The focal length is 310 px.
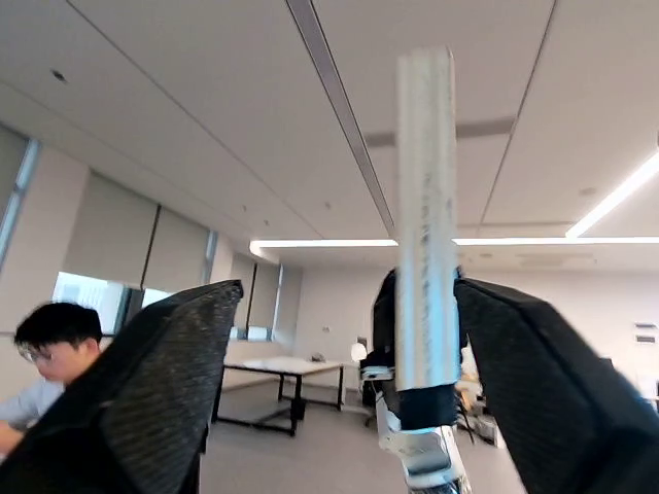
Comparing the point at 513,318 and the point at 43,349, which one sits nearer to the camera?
the point at 513,318

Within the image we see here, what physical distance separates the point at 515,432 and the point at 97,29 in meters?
2.355

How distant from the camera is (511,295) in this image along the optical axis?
7.5cm

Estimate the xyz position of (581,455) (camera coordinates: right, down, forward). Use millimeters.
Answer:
(37, 29, 48)

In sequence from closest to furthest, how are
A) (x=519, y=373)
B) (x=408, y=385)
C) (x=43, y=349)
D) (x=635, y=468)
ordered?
(x=635, y=468)
(x=519, y=373)
(x=408, y=385)
(x=43, y=349)

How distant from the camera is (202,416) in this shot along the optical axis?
0.242 ft

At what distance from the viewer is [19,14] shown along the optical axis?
147.8 cm

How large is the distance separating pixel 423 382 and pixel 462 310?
113 mm

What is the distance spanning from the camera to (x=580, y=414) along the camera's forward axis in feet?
0.159

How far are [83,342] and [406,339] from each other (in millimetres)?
1239

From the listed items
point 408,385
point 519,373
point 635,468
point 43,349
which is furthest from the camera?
point 43,349

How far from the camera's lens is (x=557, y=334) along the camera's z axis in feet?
0.198

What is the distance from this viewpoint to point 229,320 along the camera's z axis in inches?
3.59

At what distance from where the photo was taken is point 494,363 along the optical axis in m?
0.075

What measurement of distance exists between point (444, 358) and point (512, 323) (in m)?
0.132

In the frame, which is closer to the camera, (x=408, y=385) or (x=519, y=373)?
(x=519, y=373)

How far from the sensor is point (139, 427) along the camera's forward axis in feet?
0.181

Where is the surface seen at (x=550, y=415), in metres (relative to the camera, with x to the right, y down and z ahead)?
(0.037, 0.026, 0.055)

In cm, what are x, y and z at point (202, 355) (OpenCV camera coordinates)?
(-3.4, 2.1, 7.6)

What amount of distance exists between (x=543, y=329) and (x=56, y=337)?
1.320m

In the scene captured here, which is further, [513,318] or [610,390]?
[513,318]

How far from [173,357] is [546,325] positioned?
0.076m

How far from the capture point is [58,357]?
97.9 centimetres
